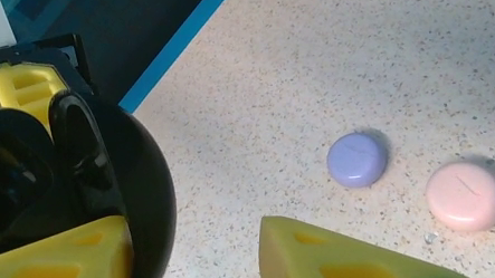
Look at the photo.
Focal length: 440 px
[request] Depth-wise, which is further back, the pink case at pixel (466, 195) or the lilac case at pixel (357, 160)?
Options: the pink case | the lilac case
[reply] the lilac case
[request] I'm about to grab the lilac case at pixel (357, 160). How wide is it?
Options: 2.7cm | 15.9cm | 4.9cm | 8.8cm
[reply] 4.9cm
